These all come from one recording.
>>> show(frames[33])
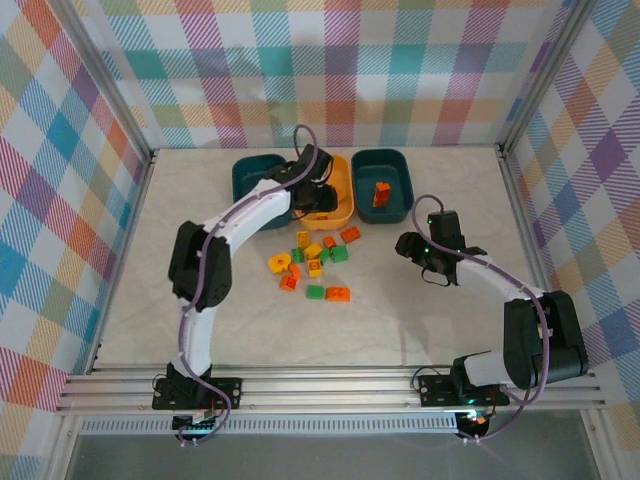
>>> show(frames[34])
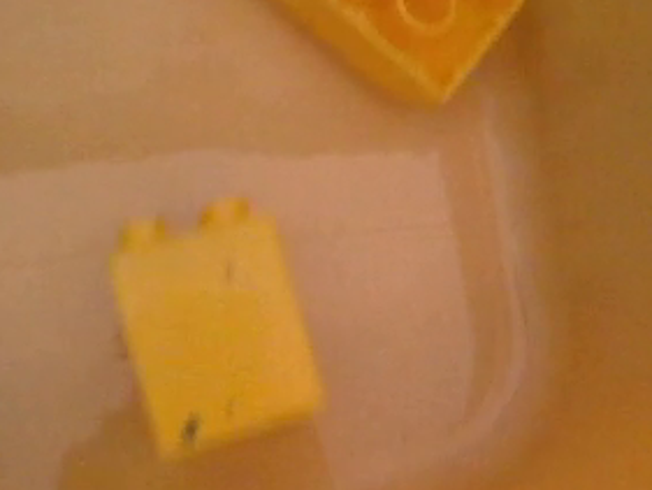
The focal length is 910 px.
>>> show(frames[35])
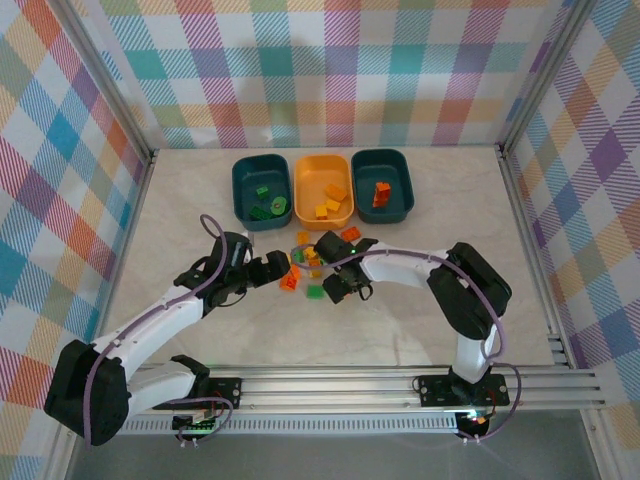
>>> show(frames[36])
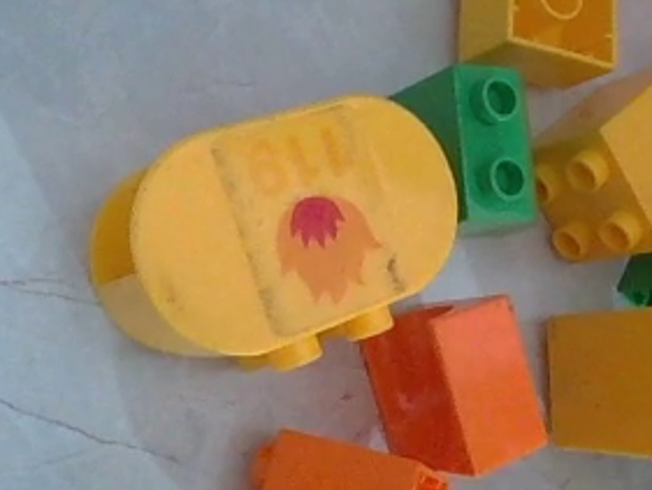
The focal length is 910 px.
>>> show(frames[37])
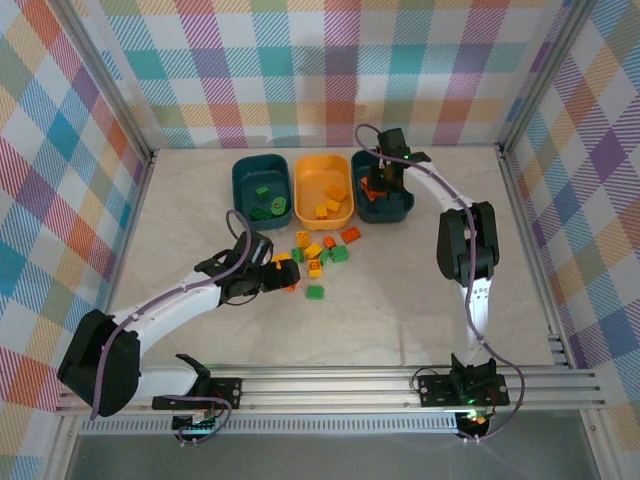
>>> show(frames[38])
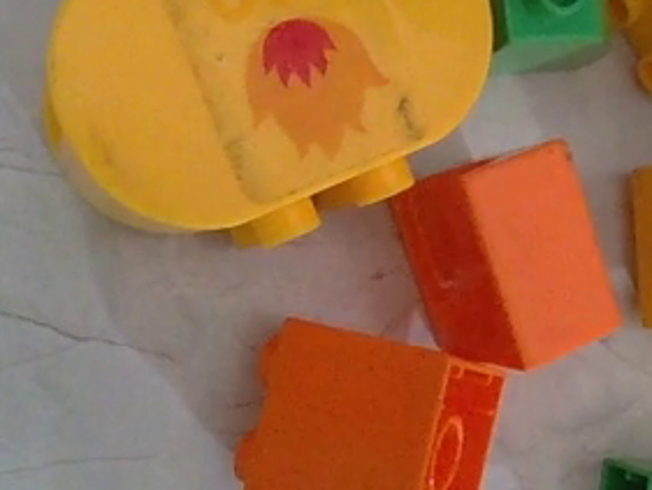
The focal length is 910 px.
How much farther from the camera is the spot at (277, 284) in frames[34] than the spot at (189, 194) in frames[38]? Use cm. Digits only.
4.9
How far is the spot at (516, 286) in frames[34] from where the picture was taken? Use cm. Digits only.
21.0
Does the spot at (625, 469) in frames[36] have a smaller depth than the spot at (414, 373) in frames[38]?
no
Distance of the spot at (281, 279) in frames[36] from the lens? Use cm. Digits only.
15.6
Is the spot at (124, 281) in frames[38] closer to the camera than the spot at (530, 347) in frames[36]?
yes
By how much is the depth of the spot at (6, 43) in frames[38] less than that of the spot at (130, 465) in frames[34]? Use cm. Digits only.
4.8
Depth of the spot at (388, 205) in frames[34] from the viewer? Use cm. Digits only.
20.9
